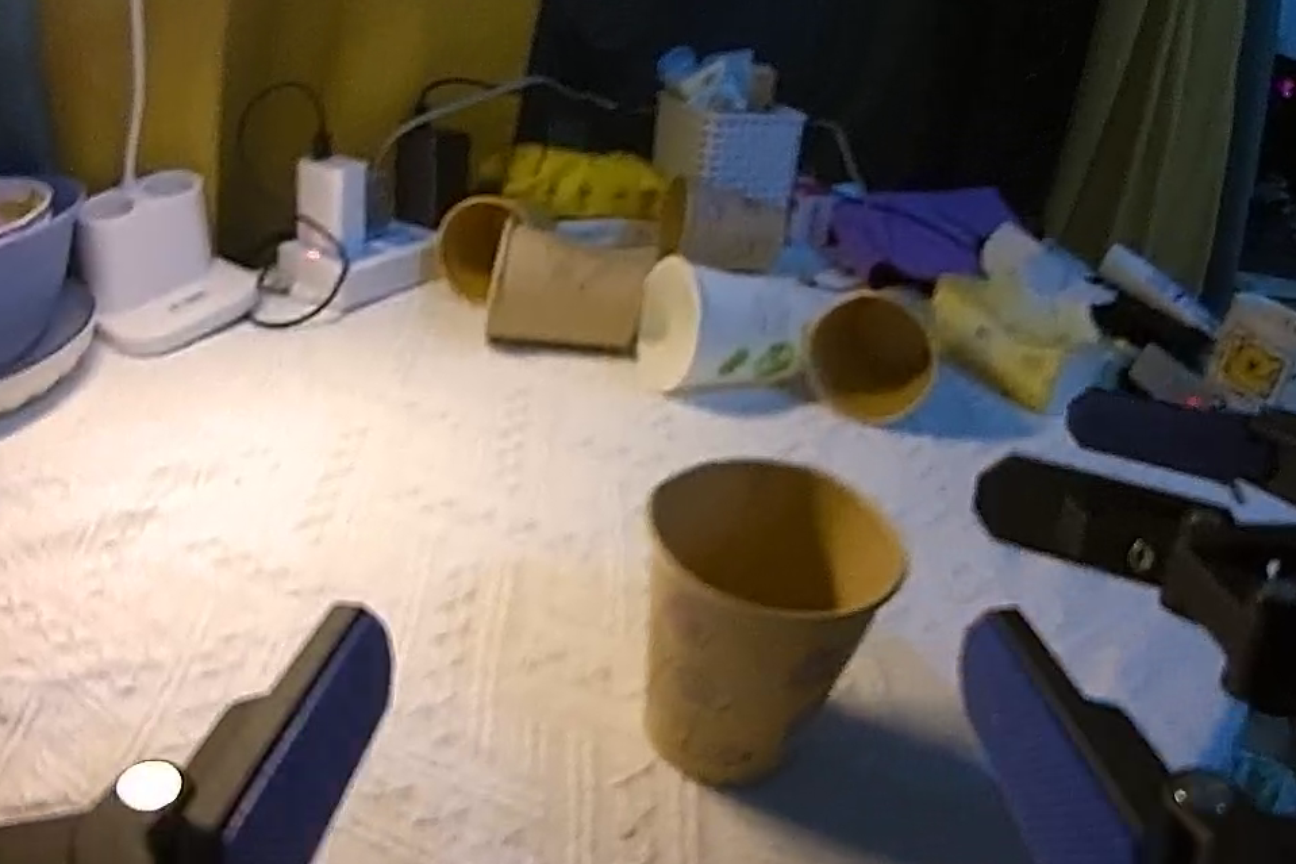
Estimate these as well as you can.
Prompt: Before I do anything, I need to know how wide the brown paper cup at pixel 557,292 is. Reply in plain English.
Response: The width across the brown paper cup at pixel 557,292 works out to 2 in.

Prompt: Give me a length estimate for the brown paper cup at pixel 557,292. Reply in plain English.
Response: The longest measurement of the brown paper cup at pixel 557,292 is around 3 in.

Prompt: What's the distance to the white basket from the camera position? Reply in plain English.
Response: The camera is separated from the white basket by 25 in.

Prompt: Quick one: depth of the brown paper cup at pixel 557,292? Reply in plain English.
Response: The camera's distance to the brown paper cup at pixel 557,292 comes out to 18 in.

